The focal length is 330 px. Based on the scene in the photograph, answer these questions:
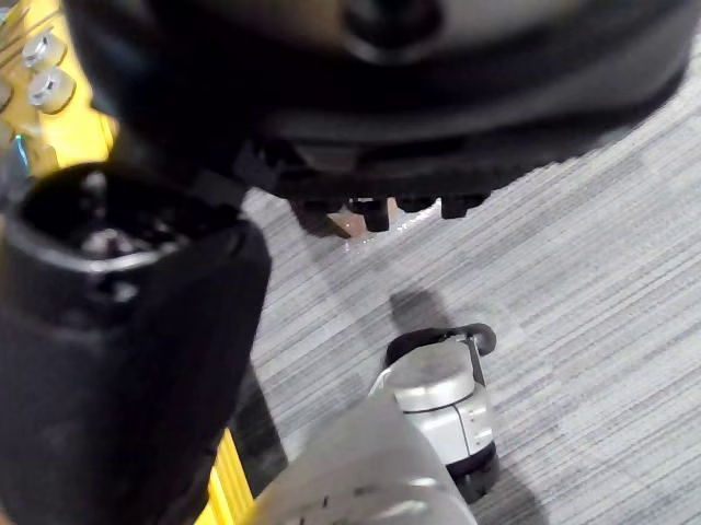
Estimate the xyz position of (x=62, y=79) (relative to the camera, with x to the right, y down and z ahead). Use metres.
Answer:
(-0.610, -0.395, 0.675)

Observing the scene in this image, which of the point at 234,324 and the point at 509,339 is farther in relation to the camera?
the point at 509,339

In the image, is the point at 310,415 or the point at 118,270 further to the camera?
the point at 310,415

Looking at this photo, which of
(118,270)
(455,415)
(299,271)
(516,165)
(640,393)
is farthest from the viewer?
(299,271)

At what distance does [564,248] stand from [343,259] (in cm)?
40.3

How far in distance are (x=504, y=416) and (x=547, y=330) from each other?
0.162m

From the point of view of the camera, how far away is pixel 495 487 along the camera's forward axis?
55.2 cm

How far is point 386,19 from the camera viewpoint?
0.043 metres

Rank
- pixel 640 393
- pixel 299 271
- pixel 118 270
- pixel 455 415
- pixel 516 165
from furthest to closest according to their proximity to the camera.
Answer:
pixel 299 271 → pixel 640 393 → pixel 455 415 → pixel 516 165 → pixel 118 270

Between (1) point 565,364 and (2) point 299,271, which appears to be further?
(2) point 299,271

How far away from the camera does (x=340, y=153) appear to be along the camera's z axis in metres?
0.059

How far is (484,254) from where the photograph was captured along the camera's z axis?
24.00 inches

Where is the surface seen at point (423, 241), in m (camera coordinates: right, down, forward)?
(0.130, -0.054, 0.646)

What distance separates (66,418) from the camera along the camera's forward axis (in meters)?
0.043

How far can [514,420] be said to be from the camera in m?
0.555

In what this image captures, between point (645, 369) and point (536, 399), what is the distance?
170 millimetres

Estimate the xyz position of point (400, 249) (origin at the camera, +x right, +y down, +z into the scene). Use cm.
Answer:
(8.6, -3.7, 65.6)

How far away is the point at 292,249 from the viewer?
724 millimetres

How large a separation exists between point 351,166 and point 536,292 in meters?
0.603

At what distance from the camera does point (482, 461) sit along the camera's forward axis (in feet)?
0.899

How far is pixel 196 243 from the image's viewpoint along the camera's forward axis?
0.053 m

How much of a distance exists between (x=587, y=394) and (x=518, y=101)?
0.636 m

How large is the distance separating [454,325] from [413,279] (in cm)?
11.2
